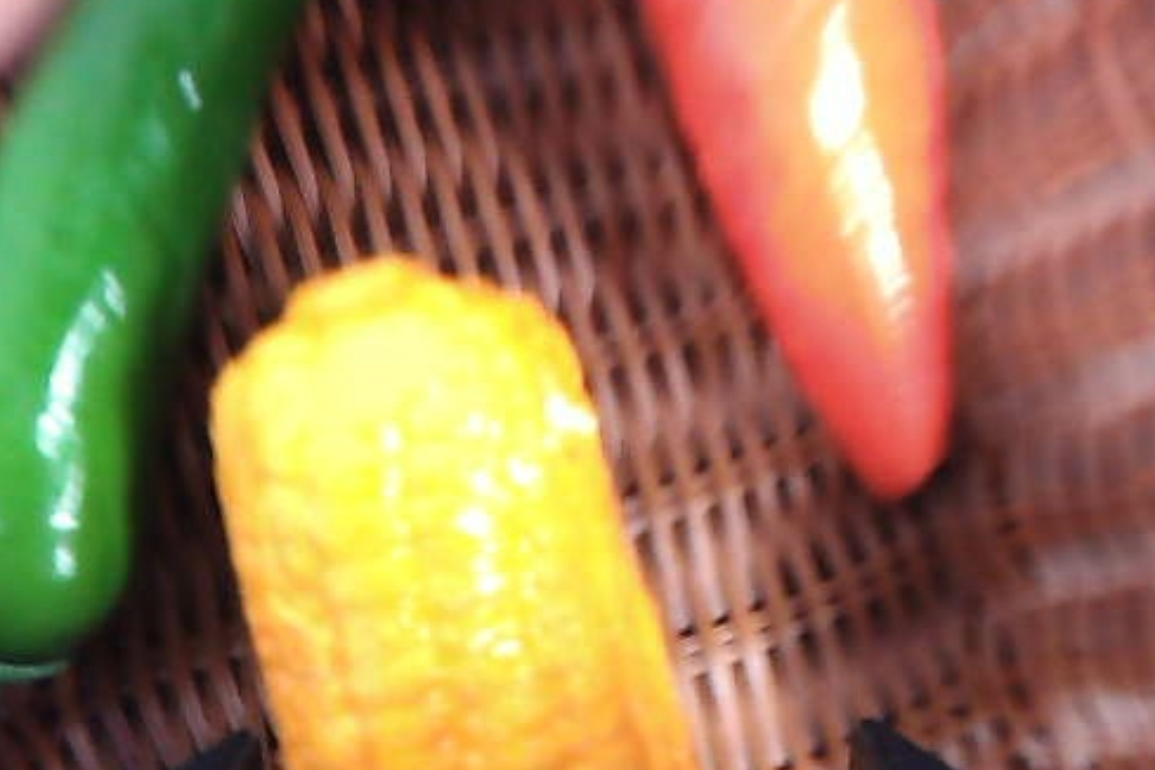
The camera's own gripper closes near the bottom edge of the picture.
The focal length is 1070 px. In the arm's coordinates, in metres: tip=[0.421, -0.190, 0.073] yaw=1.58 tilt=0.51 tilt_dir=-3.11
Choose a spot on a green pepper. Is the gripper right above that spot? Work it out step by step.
Green pepper: pixel (72, 355)
Where the gripper would land: (569, 755)
Offset right in the picture ≈ -0.060 m
Offset up in the picture ≈ 0.048 m
Picture right, in the arm's axes = (cos(yaw), sin(yaw)) = (cos(1.58), sin(1.58)) = (-0.009, 1.000)
Picture up, in the arm's axes = (-sin(yaw), cos(yaw)) = (-1.000, -0.009)
Move = offset right × picture right + offset up × picture up = -0.060 × (-0.009, 1.000) + 0.048 × (-1.000, -0.009) = (-0.047, -0.060) m
Target = tip + move = (0.421, -0.190) + (-0.047, -0.060) = (0.374, -0.250) m
Length of the move = √((-0.047)² + (-0.060)²) = 0.076 m
Lined up (within 0.02 m)? 0.076 ≥ 0.02, so no
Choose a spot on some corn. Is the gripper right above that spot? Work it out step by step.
Corn: pixel (485, 709)
Where the gripper would land: (569, 755)
Offset right in the picture ≈ -0.008 m
Offset up in the picture ≈ 0.006 m
Picture right, in the arm's axes = (cos(yaw), sin(yaw)) = (cos(1.58), sin(1.58)) = (-0.009, 1.000)
Picture up, in the arm's axes = (-sin(yaw), cos(yaw)) = (-1.000, -0.009)
Move = offset right × picture right + offset up × picture up = -0.008 × (-0.009, 1.000) + 0.006 × (-1.000, -0.009) = (-0.006, -0.008) m
Target = tip + move = (0.421, -0.190) + (-0.006, -0.008) = (0.415, -0.198) m
Length of the move = √((-0.006)² + (-0.008)²) = 0.010 m
Lined up (within 0.02 m)? 0.010 < 0.02, so yes
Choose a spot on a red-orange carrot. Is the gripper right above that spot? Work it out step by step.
Red-orange carrot: pixel (816, 166)
Where the gripper would land: (569, 755)
Offset right in the picture ≈ 0.032 m
Offset up in the picture ≈ 0.072 m
Picture right, in the arm's axes = (cos(yaw), sin(yaw)) = (cos(1.58), sin(1.58)) = (-0.009, 1.000)
Picture up, in the arm's axes = (-sin(yaw), cos(yaw)) = (-1.000, -0.009)
Move = offset right × picture right + offset up × picture up = 0.032 × (-0.009, 1.000) + 0.072 × (-1.000, -0.009) = (-0.072, 0.031) m
Target = tip + move = (0.421, -0.190) + (-0.072, 0.031) = (0.349, -0.159) m
Length of the move = √((-0.072)² + 0.031²) = 0.078 m
Lined up (within 0.02 m)? 0.078 ≥ 0.02, so no
